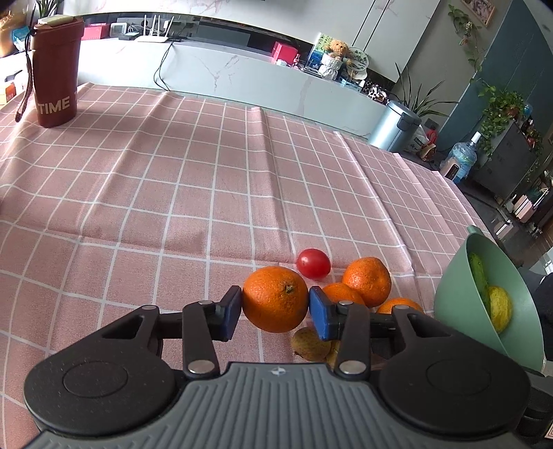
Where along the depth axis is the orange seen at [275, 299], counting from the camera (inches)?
I'd estimate 5.3in.
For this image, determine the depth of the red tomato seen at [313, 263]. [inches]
I'd estimate 8.4in.
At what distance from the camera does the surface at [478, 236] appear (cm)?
Roughly 24.8cm from the viewpoint.
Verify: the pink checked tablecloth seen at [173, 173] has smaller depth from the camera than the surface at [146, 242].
no
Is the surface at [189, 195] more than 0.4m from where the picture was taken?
no
